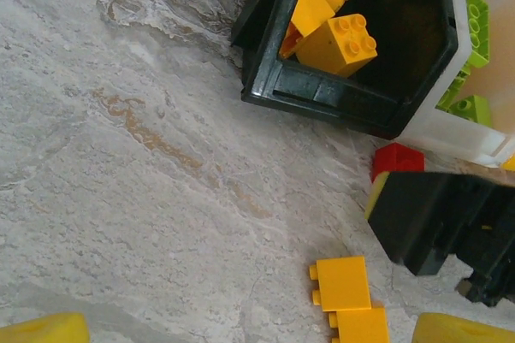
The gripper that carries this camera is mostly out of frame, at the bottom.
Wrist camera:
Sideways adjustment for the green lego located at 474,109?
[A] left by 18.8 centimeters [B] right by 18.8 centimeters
[B] right by 18.8 centimeters
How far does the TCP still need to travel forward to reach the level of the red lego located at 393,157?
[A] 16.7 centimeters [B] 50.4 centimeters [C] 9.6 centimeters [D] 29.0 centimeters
[A] 16.7 centimeters
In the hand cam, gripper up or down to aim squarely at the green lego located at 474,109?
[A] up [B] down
[A] up
